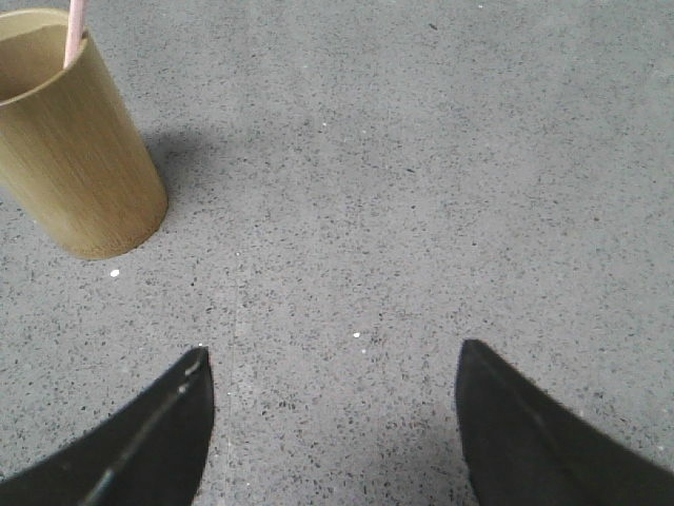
**Report the depth value at the point at <522, 108>. In cm, please. Tell me briefly.**
Roughly 40.4 centimetres from the viewpoint.

**depth of the point at <608, 310>
In cm, please. Tell me briefly.**
Somewhere near 30.3 centimetres.

**Need to know the nearer one: the point at <358, 198> or the point at <479, 346>. Answer in a sentence.**
That would be the point at <479, 346>.

**So how far is the point at <358, 198> from the point at <375, 361>? In cm, please. Tell me briefly.**
Estimated: 11.9 centimetres.

**Is it the point at <230, 137> or the point at <375, 361> that's closer to the camera? Answer in a sentence.**
The nearer one is the point at <375, 361>.

